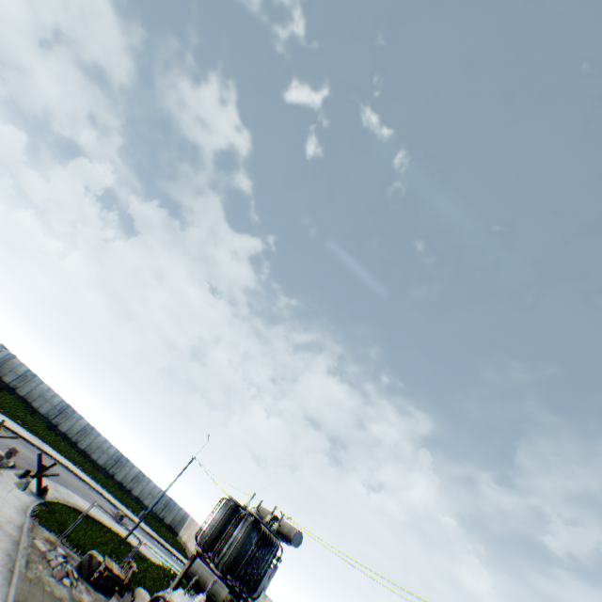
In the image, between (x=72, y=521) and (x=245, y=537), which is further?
(x=72, y=521)

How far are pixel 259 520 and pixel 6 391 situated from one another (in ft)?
127

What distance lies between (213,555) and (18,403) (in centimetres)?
3669

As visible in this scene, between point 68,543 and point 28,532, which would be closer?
point 28,532

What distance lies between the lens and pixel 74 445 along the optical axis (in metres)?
43.3

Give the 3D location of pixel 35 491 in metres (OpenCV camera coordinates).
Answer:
(-16.70, 11.97, 18.92)

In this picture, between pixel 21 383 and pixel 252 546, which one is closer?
pixel 252 546

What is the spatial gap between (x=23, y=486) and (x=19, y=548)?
6947 millimetres

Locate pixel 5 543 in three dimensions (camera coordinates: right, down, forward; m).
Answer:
(-11.86, 9.71, 12.07)

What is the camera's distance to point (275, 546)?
15.7 metres

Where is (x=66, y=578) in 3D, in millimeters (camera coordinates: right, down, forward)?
(-10441, 12365, 13391)

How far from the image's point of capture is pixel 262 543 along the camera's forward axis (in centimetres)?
1531

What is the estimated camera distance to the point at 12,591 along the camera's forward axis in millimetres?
10188

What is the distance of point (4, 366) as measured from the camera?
40.4 metres

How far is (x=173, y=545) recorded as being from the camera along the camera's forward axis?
40.4m

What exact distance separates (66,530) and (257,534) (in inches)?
394

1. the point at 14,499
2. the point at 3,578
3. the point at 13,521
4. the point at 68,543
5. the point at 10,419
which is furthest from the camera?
the point at 10,419

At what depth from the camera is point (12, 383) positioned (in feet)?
133

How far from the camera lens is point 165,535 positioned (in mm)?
40250

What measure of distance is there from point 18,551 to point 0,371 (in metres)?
39.8

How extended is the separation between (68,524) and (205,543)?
28.5 feet

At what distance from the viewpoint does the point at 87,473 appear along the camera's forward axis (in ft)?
120

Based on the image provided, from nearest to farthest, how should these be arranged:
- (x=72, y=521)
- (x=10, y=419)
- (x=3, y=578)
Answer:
(x=3, y=578), (x=72, y=521), (x=10, y=419)
